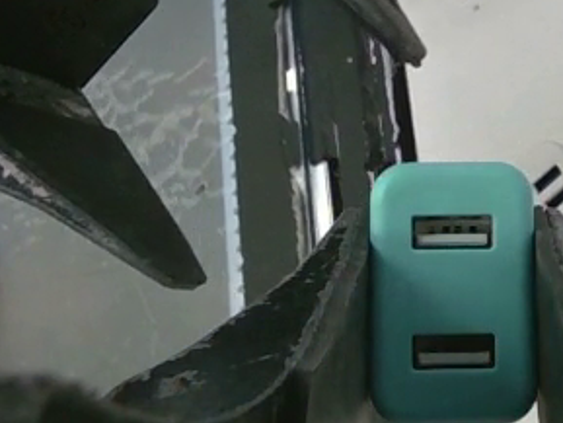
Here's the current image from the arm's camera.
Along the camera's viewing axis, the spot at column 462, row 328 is 5 in out.
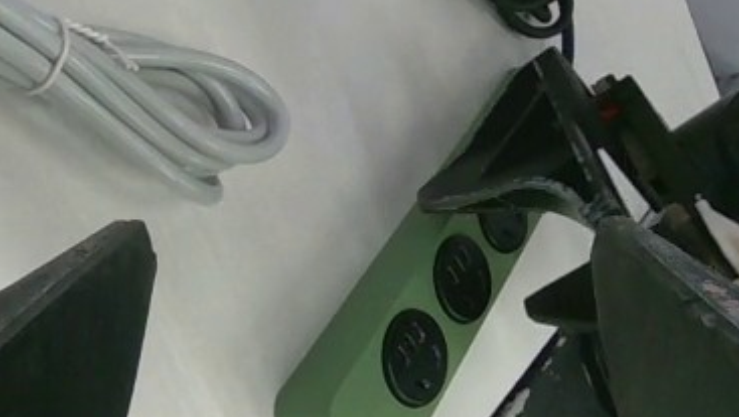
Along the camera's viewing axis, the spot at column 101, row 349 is 5 in out.
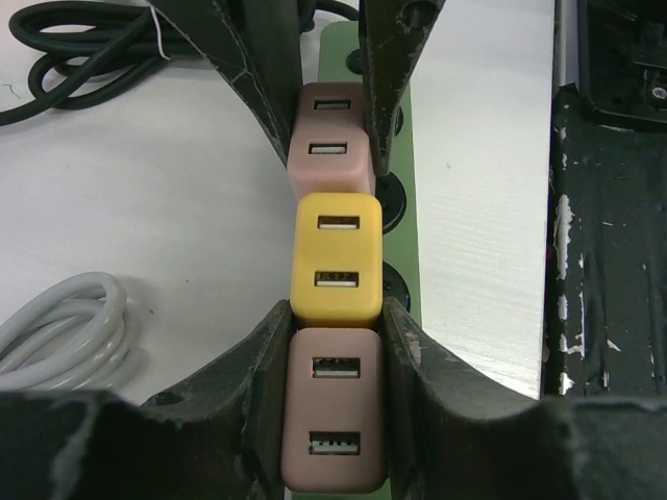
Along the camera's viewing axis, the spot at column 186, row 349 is 8 in out.
